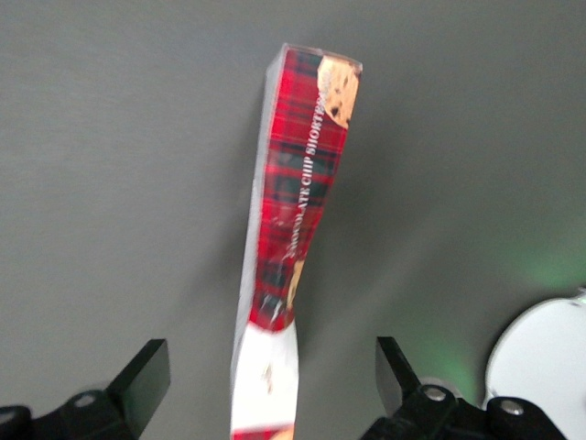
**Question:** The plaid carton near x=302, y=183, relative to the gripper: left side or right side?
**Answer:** right

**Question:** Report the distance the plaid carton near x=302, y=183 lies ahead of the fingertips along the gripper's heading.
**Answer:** 2.2 cm

